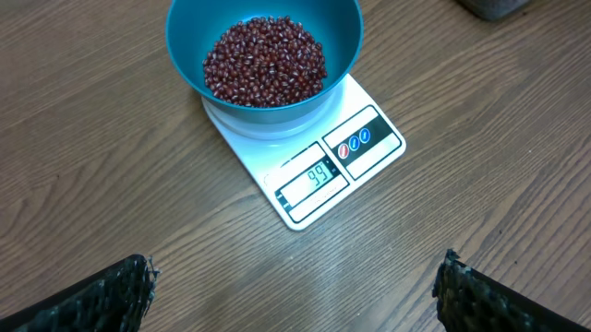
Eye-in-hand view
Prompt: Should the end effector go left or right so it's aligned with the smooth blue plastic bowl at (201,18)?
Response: Left.

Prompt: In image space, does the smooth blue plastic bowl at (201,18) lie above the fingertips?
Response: Yes.

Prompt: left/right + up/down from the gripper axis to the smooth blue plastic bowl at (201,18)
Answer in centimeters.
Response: 9.2 centimetres to the left, then 7.4 centimetres up.

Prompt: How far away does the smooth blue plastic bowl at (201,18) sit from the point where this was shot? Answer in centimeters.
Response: Around 28.9 centimetres.

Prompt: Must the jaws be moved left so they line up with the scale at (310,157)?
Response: No.

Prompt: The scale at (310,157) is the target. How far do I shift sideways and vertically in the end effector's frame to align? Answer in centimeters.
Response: 1.4 centimetres to the right, then 5.2 centimetres down.

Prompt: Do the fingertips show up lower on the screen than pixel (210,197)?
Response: Yes.

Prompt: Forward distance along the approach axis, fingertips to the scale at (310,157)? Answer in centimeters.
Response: Around 20.6 centimetres.

